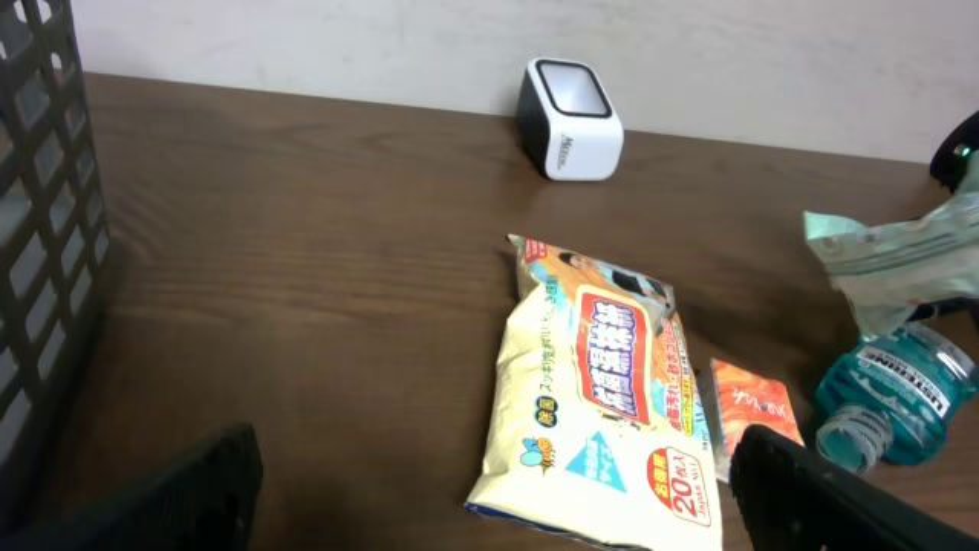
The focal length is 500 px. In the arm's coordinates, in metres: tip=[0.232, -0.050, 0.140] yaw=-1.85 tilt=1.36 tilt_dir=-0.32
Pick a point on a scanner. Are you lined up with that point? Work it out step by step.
Scanner: at (569, 118)
Where the gripper would land, going straight down: below the picture
Offset right in the picture ≈ 0.090 m
Offset up in the picture ≈ 0.418 m
Picture right, in the arm's axes = (cos(yaw), sin(yaw)) = (cos(-1.85), sin(-1.85)) = (-0.276, -0.961)
Picture up, in the arm's axes = (-sin(yaw), cos(yaw)) = (0.961, -0.276)
Move = offset right × picture right + offset up × picture up = 0.090 × (-0.276, -0.961) + 0.418 × (0.961, -0.276) = (0.377, -0.202) m
New position = tip + move = (0.232, -0.050) + (0.377, -0.202) = (0.609, -0.252) m
Distance to move = √(0.377² + (-0.202)²) = 0.428 m
Lined up (within 0.02 m)? 0.428 ≥ 0.02, so no
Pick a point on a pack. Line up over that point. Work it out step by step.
Pack: at (903, 248)
Where the gripper would land, going straight down: below the picture
Offset right in the picture ≈ 0.211 m
Offset up in the picture ≈ 0.149 m
Picture right, in the arm's axes = (cos(yaw), sin(yaw)) = (cos(-1.85), sin(-1.85)) = (-0.276, -0.961)
Picture up, in the arm's axes = (-sin(yaw), cos(yaw)) = (0.961, -0.276)
Move = offset right × picture right + offset up × picture up = 0.211 × (-0.276, -0.961) + 0.149 × (0.961, -0.276) = (0.085, -0.244) m
New position = tip + move = (0.232, -0.050) + (0.085, -0.244) = (0.317, -0.294) m
Distance to move = √(0.085² + (-0.244)²) = 0.258 m
Already lined up (within 0.02 m)? 0.258 ≥ 0.02, so no
